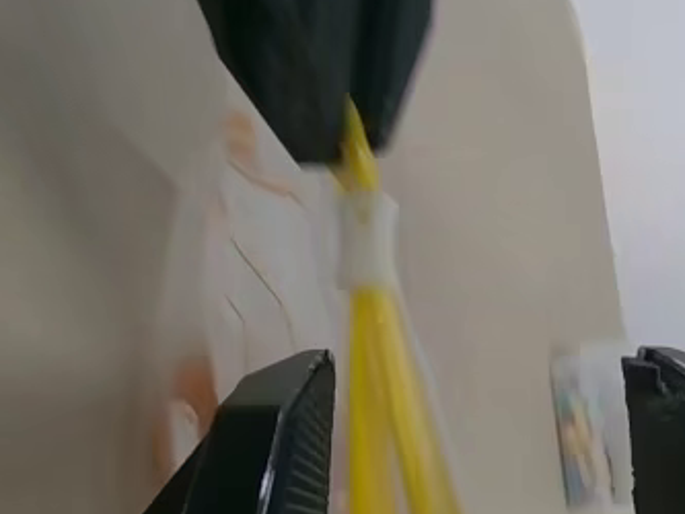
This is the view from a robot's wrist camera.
Range to the spot at <369, 147>?
Options: 5 inches | 2 inches | 9 inches | 1 inch

5 inches

What's the distance between the spot at <295, 480> and the spot at <328, 122>? Roughly is fine.

2 inches

How far away does the spot at <233, 465> sit from the point where this was shot?
Options: 2 inches | 3 inches

3 inches

